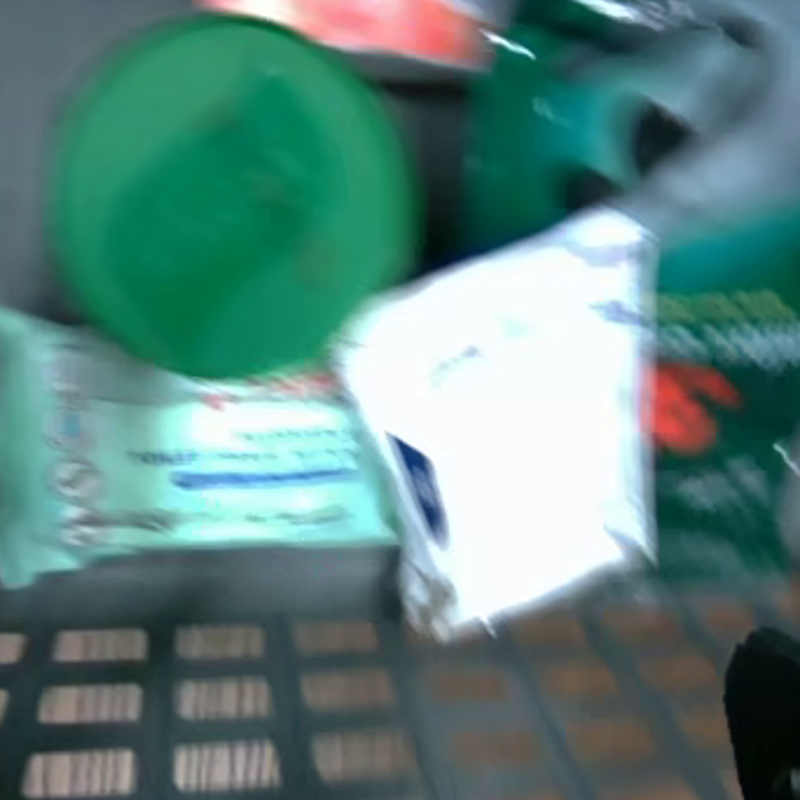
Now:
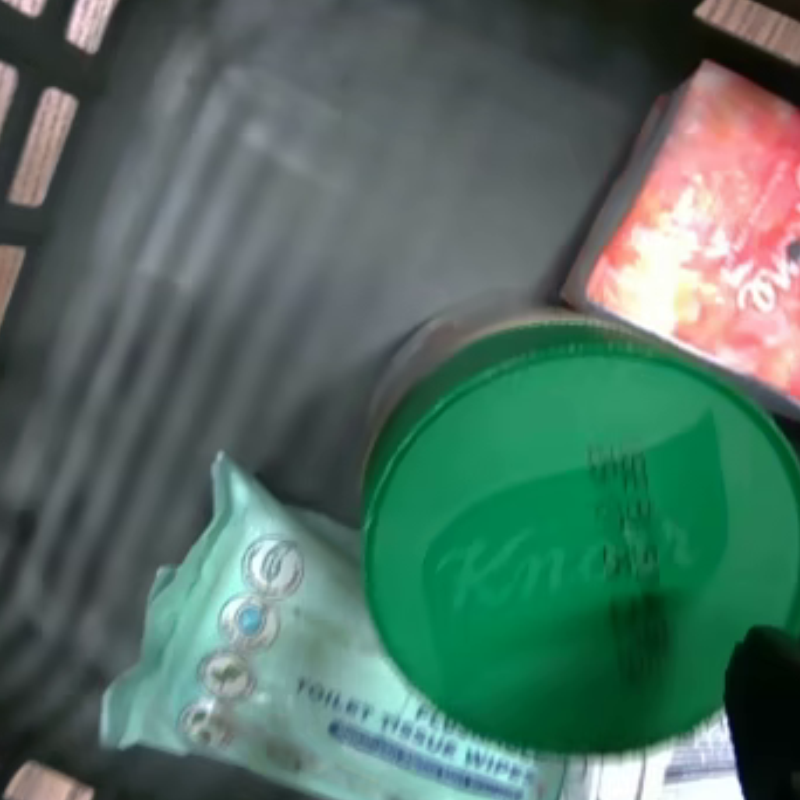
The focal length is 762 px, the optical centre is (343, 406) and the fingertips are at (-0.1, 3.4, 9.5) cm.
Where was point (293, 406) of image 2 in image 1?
[32, 242]
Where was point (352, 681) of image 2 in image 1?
[171, 436]
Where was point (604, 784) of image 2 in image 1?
[376, 414]
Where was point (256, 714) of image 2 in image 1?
[115, 500]
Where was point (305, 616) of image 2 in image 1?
[109, 399]
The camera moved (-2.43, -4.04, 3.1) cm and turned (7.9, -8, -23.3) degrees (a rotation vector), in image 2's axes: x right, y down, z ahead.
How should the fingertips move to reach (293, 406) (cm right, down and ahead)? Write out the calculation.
Same point in image 1: (32, 242)
Lens distortion: small
Without the rotation = (32, 242) rotated by (-7.9, 8, 23.3) degrees = (217, 270)
Disparity in y = 270 - 406 = -136 px
Pixels from centre = 270 - 406 = -136 px
Depth = (focal length * move down - pixels from centre * move ahead) / disparity = (762 * (-4.04) - (-136) * 3.1) / (-136) = (-3078.48 - (-421.6)) / (-136) = -2656.88 / (-136) = 19.5 cm
Right of the camera = (x - centre x) * depth / focal length = (293 - 343) * 19.5 / 762 = -1.3 cm
Down from the camera = (y - centre y) * depth / focal length = (406 - 406) * 19.5 / 762 = 0.0 cm
From the fingertips = (right, down, depth) - fingertips = (-1.3, 0.0, 19.5) - (-0.1, 3.4, 9.5) = (-1.2, -3.4, 10.0) cm
If I closed now, would that point be between the fingertips? no
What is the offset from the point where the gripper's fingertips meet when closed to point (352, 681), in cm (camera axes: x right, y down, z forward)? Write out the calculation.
Same point in image 1: (171, 436)
Lens distortion: small
Without the rotation = (171, 436) rotated by (-7.9, 8, 23.3) degrees = (258, 489)
Disparity in y = 489 - 681 = -192 px
Pixels from centre = 489 - 406 = 83 px
Depth = (focal length * move down - pixels from centre * move ahead) / disparity = (762 * (-4.04) - 83 * 3.1) / (-192) = (-3078.48 - 257.3) / (-192) = -3335.78 / (-192) = 17.4 cm
Right of the camera = (x - centre x) * depth / focal length = (352 - 343) * 17.4 / 762 = 0.2 cm
Down from the camera = (y - centre y) * depth / focal length = (681 - 406) * 17.4 / 762 = 6.3 cm
From the fingertips = (right, down, depth) - fingertips = (0.2, 6.3, 17.4) - (-0.1, 3.4, 9.5) = (0.3, 2.9, 7.9) cm
If I closed now, would that point be between the fingertips? no
